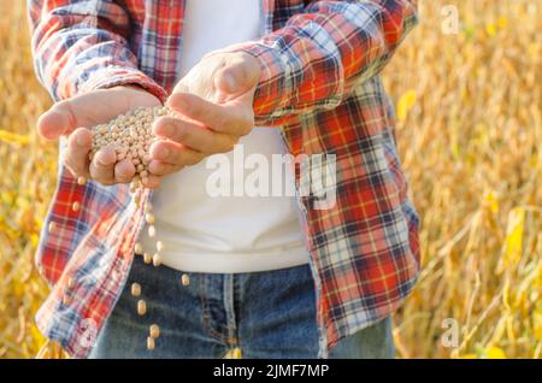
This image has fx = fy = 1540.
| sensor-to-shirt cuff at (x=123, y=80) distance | 183 cm |
